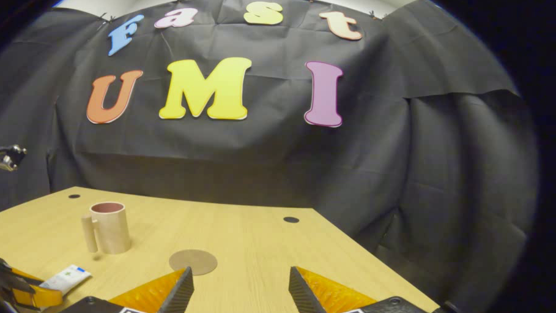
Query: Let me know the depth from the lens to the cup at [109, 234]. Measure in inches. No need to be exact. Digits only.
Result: 10
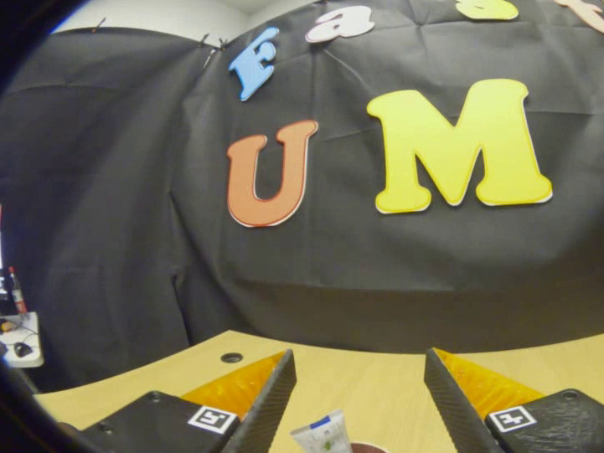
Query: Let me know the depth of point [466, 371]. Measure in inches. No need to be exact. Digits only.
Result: 4
